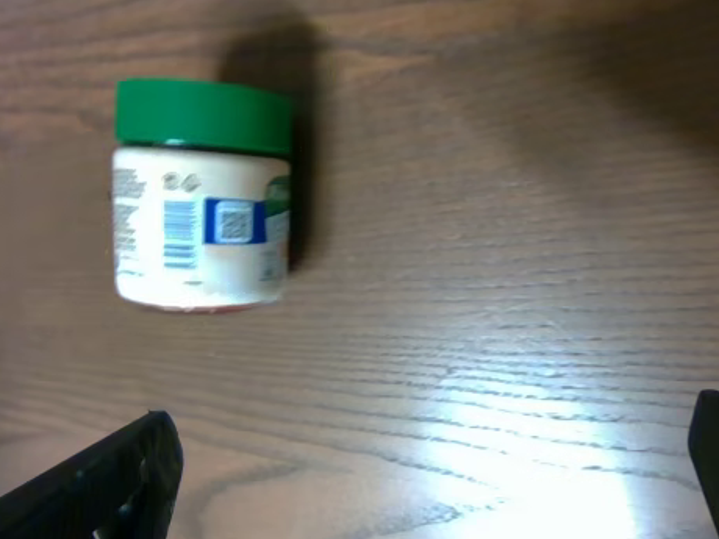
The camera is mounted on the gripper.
For the container at 202,185, the width is 63 millimeters.
Relative to the camera, the barcode at 178,210 sits at a depth of 177 millimeters.
